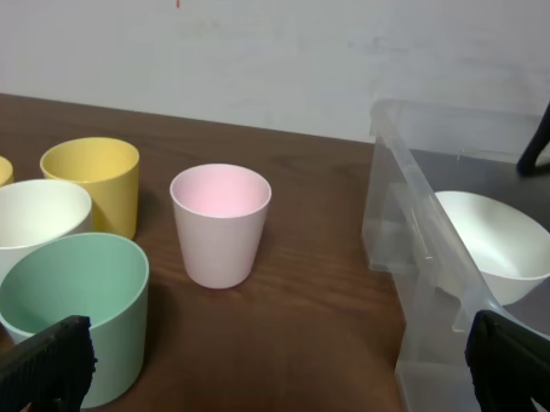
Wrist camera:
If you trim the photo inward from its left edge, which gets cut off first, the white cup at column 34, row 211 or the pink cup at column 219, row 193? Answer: the white cup
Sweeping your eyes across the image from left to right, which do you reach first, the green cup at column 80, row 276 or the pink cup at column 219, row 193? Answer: the green cup
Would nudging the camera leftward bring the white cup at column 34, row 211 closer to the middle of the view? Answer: yes
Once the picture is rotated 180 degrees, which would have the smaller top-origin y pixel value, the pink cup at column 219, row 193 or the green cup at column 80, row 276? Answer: the green cup
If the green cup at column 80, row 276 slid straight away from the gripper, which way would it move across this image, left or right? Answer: left
